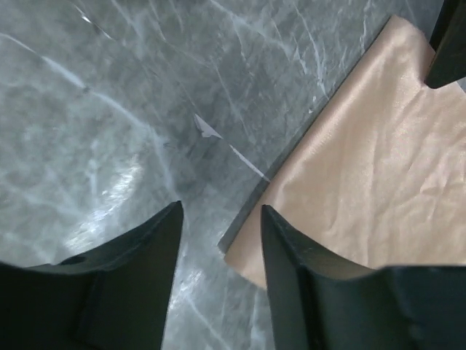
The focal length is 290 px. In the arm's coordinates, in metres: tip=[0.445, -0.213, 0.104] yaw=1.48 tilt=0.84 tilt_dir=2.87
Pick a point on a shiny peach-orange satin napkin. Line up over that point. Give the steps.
Shiny peach-orange satin napkin: at (371, 185)
Spot straight below the gripper: (205, 191)
Offset right in the image ~ 0.154 m
Offset up in the image ~ 0.004 m
Image right, in the arm's axes = (cos(yaw), sin(yaw)) = (cos(1.48), sin(1.48)) = (0.091, 0.996)
Image up, in the arm's axes = (-sin(yaw), cos(yaw)) = (-0.996, 0.091)
Move = offset right * image right + offset up * image up = 0.154 * (0.091, 0.996) + 0.004 * (-0.996, 0.091) = (0.010, 0.154) m
Goal = tip + move = (0.445, -0.213) + (0.010, 0.154) = (0.455, -0.059) m
Distance to move = sqrt(0.010**2 + 0.154**2) = 0.154 m
Already lined up (within 0.02 m)? 0.154 >= 0.02, so no
